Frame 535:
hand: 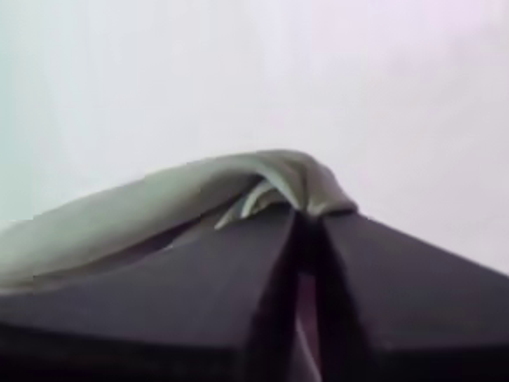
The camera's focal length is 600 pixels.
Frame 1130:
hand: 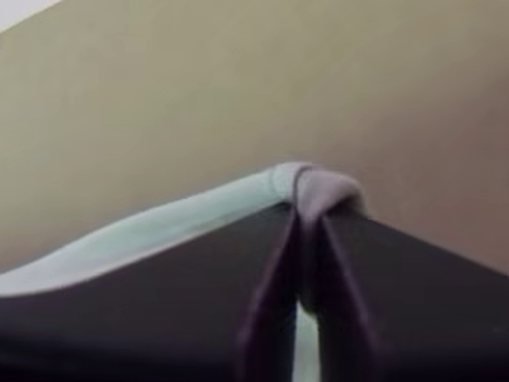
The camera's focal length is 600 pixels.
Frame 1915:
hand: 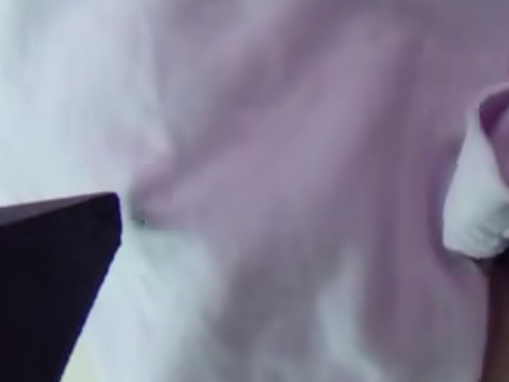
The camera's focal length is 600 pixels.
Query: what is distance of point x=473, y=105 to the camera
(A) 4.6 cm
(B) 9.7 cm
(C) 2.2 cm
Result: B
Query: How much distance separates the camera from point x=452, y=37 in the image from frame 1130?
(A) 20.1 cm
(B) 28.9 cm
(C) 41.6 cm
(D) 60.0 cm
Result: A
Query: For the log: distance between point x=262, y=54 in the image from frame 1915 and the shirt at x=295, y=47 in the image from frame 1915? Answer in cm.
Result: 0.8 cm
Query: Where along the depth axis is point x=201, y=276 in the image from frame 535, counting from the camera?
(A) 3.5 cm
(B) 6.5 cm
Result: B
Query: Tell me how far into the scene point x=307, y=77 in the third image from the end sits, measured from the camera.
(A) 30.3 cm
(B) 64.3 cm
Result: B
